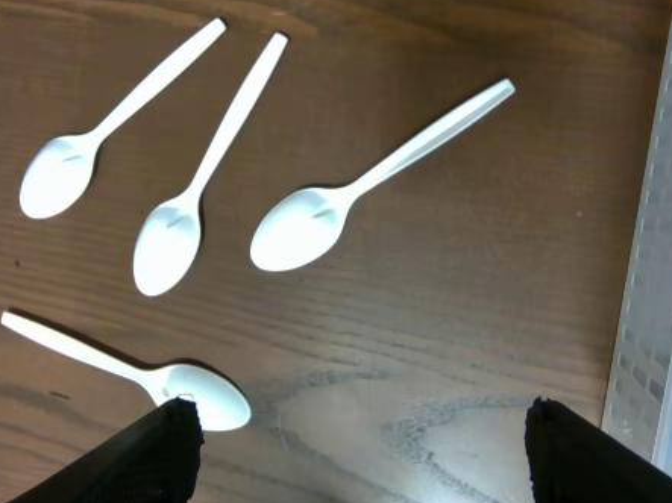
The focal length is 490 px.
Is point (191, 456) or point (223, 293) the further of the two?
point (223, 293)

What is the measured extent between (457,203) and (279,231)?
0.099 meters

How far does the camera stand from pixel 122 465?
72 millimetres

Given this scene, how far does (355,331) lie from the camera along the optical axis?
0.277 metres

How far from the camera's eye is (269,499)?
0.964 feet

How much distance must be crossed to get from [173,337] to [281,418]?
0.080 metres

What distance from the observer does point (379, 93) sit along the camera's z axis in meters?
0.265

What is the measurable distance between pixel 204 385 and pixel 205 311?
0.145 ft

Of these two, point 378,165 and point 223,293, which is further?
point 223,293

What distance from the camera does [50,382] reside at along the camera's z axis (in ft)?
1.036

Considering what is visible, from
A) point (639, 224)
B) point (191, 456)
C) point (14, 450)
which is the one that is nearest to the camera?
point (191, 456)

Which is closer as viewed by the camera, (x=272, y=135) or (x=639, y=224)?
(x=639, y=224)

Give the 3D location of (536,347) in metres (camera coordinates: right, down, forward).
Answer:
(0.107, 0.052, 0.259)

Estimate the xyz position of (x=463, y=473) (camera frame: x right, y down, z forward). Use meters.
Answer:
(0.071, 0.124, 0.271)

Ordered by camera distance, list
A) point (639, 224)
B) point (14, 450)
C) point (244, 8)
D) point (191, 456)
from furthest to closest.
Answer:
point (14, 450)
point (244, 8)
point (639, 224)
point (191, 456)

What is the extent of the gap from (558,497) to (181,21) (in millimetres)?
294

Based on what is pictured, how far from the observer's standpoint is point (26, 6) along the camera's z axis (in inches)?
11.82

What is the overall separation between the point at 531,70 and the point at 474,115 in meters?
0.037

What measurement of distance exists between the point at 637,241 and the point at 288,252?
18.3 centimetres

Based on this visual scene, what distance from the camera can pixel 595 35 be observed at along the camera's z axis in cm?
24.3

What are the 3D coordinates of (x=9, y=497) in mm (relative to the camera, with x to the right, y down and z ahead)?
(-213, 161, 328)

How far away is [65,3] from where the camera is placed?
11.63 inches

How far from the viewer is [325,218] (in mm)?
273
